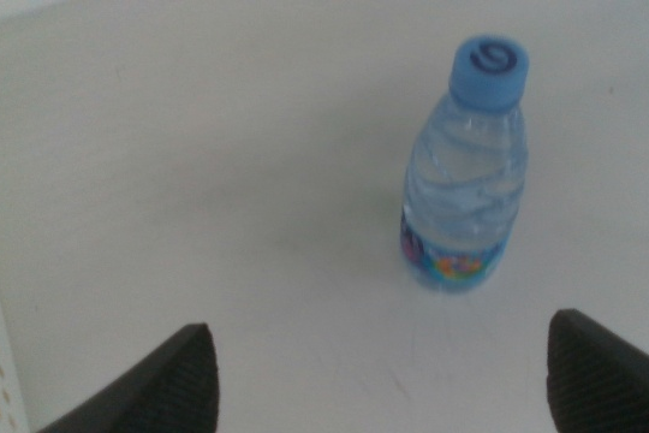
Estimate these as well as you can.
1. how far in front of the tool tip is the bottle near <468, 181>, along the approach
approximately 0.136 m
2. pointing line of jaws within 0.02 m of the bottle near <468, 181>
no
